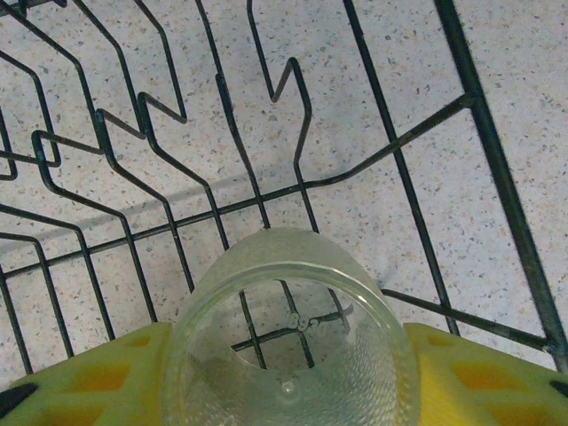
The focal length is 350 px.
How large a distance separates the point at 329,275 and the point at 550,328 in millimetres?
75

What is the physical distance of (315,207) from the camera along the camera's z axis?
0.721 feet

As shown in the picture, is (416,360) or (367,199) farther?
(367,199)

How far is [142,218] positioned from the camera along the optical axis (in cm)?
21.9

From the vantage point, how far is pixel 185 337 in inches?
3.13

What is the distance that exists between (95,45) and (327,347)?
0.789ft

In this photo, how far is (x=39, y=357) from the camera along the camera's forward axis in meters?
0.22

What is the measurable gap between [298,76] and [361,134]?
0.308 feet

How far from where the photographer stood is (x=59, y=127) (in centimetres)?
22.0

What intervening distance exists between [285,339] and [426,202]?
12.3cm

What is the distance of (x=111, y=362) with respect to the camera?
7.2cm

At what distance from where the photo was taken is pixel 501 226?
0.22 m

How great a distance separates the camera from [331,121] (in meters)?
0.22

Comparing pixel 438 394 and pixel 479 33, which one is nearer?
pixel 438 394

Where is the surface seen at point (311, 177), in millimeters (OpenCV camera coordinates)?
(16, -24, 220)

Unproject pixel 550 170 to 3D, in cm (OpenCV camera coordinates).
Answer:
(17.0, -2.9, 22.1)
